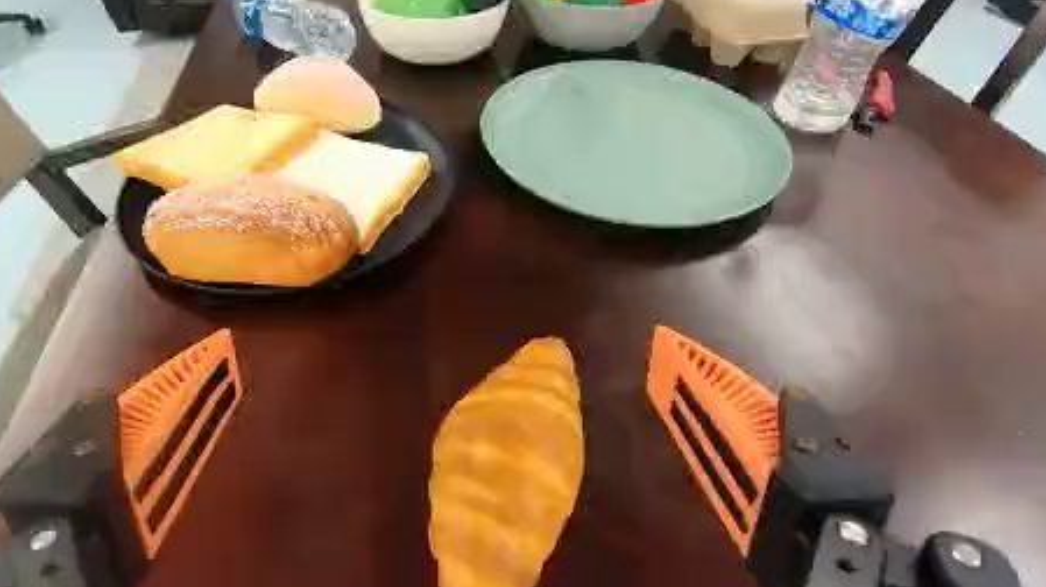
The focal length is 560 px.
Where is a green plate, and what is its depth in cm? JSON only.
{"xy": [620, 143], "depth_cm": 48.5}
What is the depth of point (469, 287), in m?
0.367
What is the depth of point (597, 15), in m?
0.571
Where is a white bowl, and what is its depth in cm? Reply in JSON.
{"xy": [429, 40], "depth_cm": 56.3}
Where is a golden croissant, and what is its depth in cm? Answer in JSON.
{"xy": [506, 448], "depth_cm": 23.9}
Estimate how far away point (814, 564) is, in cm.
10.1
